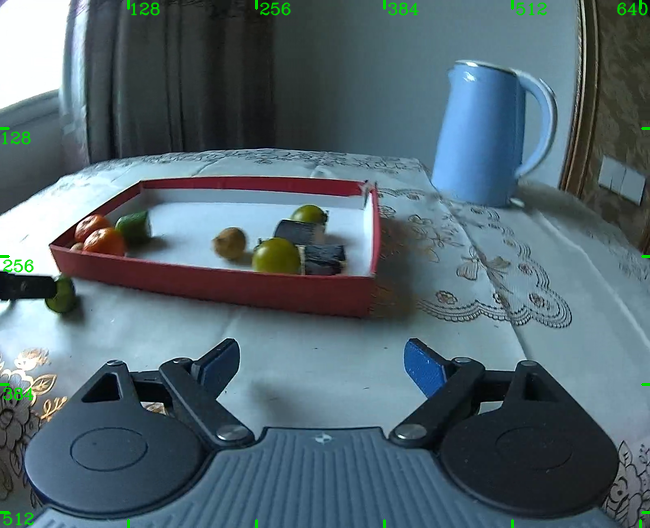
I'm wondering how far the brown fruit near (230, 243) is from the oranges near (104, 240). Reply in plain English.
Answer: 12.1 centimetres or so.
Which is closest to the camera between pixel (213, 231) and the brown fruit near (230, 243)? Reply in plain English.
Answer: Looks like the brown fruit near (230, 243).
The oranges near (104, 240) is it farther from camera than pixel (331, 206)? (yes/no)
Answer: no
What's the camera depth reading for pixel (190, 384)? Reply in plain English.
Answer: 7.6 centimetres from the camera.
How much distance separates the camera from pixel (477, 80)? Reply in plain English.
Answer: 34.7 centimetres, roughly.
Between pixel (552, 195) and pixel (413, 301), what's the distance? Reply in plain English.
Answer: roughly 60.1 centimetres
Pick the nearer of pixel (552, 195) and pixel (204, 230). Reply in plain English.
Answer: Pixel (204, 230) sits closer.
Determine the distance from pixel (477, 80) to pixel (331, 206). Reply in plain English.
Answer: It comes to 30.7 centimetres.
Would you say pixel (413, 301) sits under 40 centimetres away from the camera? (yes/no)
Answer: yes
